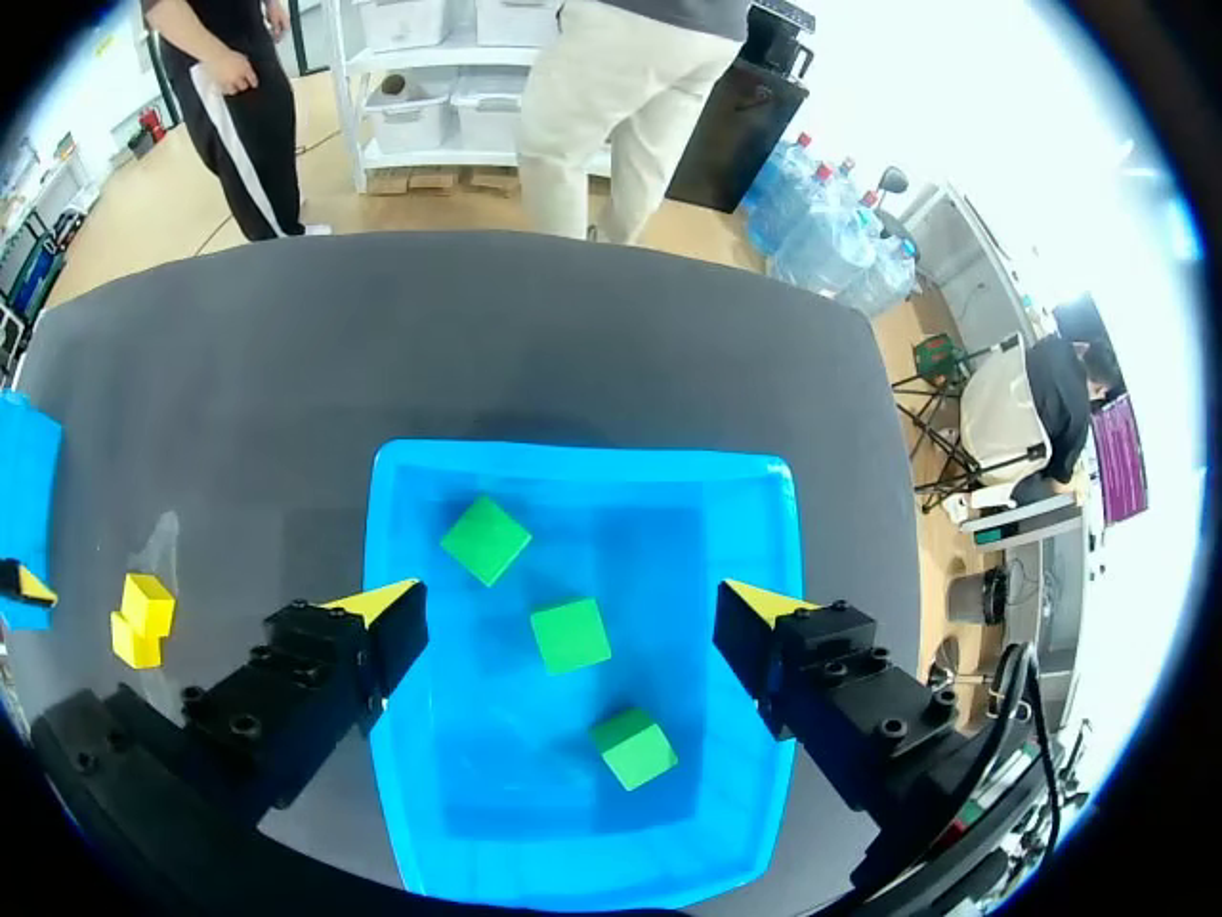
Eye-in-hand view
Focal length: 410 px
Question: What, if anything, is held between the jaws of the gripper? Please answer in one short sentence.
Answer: The gripper is not holding anything.

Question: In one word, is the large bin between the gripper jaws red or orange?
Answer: Blue

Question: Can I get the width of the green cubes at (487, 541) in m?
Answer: Approx. 0.030 m.

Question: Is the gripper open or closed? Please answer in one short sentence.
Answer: The gripper is open.

